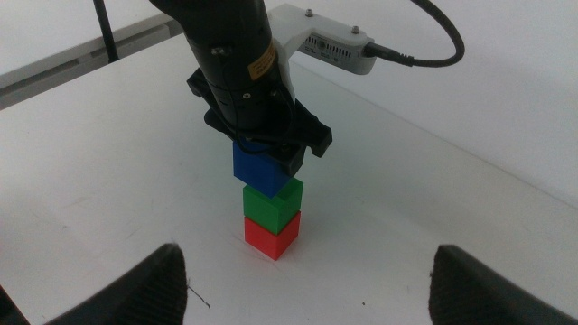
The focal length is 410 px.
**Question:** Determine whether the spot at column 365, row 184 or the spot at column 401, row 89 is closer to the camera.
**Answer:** That would be the spot at column 365, row 184.

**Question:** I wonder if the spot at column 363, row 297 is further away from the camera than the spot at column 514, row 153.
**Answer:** No

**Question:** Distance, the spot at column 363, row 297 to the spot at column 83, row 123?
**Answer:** It comes to 505 millimeters.

